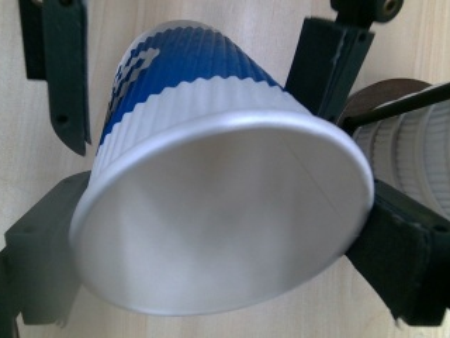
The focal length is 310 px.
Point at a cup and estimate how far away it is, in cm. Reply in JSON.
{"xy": [221, 190], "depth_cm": 9.4}
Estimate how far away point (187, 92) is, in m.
0.06
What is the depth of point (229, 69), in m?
0.07
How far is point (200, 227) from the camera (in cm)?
9.5
